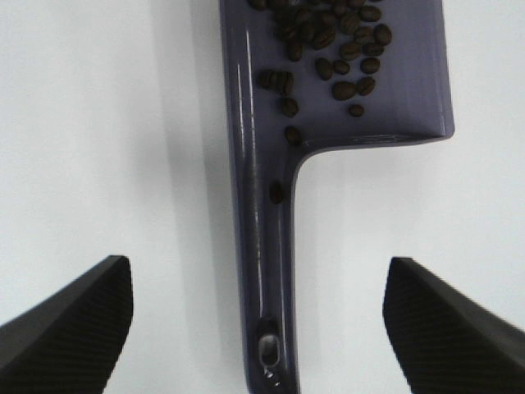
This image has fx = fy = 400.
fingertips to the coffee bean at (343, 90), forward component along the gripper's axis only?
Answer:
12.1 centimetres
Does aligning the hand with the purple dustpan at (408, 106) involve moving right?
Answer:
yes
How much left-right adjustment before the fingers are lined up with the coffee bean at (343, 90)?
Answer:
right 4.7 centimetres
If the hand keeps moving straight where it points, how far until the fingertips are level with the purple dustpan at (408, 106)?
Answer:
12.5 centimetres
